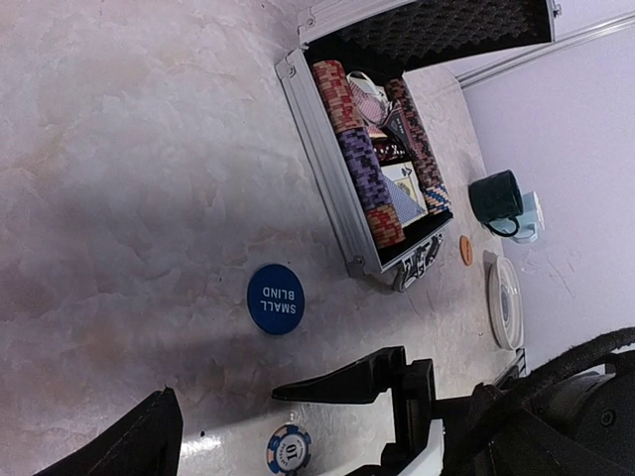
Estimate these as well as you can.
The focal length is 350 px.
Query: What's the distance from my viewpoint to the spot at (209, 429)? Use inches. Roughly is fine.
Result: Approx. 7 inches
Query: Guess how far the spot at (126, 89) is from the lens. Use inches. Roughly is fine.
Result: Approx. 7 inches
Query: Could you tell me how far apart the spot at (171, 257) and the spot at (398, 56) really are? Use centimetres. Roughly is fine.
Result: Approx. 35 centimetres
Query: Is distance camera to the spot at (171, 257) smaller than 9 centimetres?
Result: Nope
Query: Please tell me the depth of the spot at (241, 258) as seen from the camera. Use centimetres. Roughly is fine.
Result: Approx. 23 centimetres
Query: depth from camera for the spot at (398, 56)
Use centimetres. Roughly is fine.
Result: Approx. 38 centimetres
